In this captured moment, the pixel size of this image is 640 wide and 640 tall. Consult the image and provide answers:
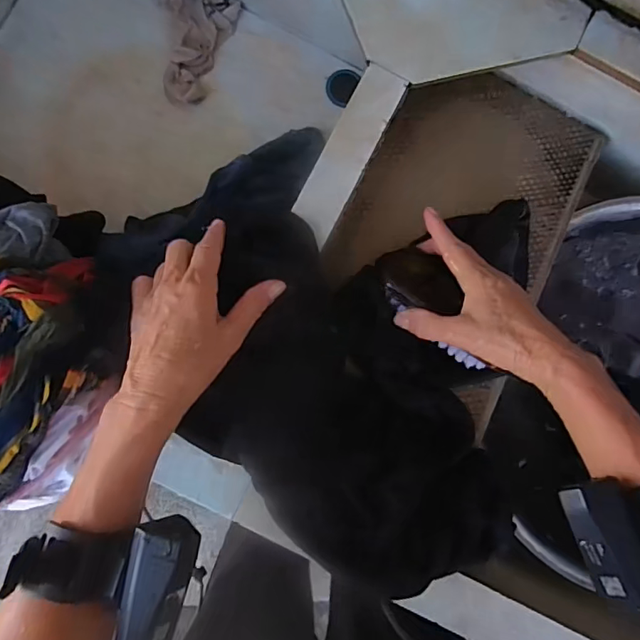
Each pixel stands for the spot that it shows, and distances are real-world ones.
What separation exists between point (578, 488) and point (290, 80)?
1.715ft

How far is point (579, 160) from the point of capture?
505mm

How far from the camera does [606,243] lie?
526mm

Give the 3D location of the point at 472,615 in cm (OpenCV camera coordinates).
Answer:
(12.5, 24.0, 42.3)

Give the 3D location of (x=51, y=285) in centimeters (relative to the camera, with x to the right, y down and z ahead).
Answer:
(-18.4, -2.5, 34.1)

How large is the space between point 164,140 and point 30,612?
50.0cm

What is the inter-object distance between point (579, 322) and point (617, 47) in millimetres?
262

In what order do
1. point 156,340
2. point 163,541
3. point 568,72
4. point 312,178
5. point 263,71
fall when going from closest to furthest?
1. point 163,541
2. point 156,340
3. point 312,178
4. point 568,72
5. point 263,71

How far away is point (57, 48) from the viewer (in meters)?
0.584

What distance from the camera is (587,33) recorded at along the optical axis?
423mm

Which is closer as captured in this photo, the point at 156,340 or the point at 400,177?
the point at 156,340

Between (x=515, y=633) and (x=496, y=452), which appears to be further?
(x=496, y=452)

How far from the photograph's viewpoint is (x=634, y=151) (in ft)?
1.813

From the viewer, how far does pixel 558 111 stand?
0.504 m

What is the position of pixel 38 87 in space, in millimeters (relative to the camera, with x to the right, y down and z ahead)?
(-340, -283, 587)

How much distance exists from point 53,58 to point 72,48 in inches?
1.01

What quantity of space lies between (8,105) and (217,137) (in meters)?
0.257

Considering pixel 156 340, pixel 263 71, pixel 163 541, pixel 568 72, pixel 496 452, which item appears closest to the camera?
pixel 163 541

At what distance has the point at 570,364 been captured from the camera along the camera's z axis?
1.134ft

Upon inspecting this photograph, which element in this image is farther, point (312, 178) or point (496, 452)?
point (496, 452)

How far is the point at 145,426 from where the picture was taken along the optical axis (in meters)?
0.302

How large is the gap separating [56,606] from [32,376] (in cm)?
14.2

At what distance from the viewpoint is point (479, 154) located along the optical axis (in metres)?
0.487
